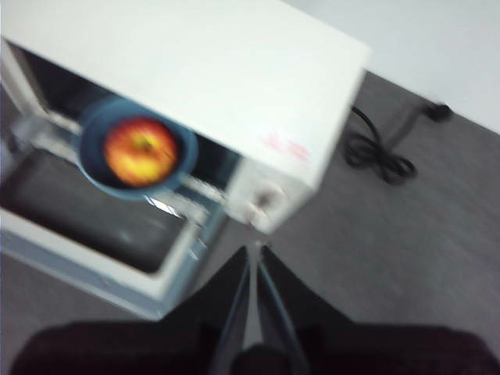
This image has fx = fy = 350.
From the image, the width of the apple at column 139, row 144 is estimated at 7.2 centimeters.
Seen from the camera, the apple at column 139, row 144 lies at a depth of 35.9 centimeters.
